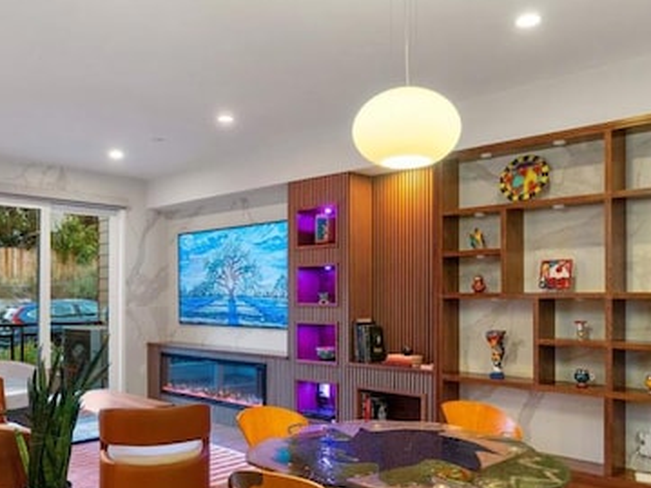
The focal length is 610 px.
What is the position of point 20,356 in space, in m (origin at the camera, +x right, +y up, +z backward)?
(-3.31, -1.22, -6.38)

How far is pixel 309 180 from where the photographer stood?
18.4 feet

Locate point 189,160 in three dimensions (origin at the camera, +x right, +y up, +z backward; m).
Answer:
(-1.45, 0.88, -6.47)

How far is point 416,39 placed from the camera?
11.5 ft

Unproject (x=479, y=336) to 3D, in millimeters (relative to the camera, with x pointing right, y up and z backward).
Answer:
(1203, -732, -4759)

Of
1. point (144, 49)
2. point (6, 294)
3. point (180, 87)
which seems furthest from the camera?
point (6, 294)

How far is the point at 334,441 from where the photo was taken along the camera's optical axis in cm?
259

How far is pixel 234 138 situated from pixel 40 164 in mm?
2407

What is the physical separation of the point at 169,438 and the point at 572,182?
3.21 m

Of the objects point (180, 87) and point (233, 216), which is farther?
point (233, 216)

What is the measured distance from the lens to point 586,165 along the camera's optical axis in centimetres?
432

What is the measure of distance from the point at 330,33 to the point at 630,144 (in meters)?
2.15

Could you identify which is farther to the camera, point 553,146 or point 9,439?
point 553,146

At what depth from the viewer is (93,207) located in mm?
7116

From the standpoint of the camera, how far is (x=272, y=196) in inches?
254

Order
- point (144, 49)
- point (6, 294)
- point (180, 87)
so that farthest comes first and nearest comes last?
1. point (6, 294)
2. point (180, 87)
3. point (144, 49)

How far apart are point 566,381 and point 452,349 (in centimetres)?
86

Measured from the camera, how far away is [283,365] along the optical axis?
18.8 ft

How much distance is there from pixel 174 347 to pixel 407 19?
4.98 metres

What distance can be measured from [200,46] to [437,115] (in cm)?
181

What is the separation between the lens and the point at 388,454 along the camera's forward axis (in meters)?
2.39

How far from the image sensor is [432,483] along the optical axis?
2.03m

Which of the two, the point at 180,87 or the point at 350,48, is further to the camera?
the point at 180,87
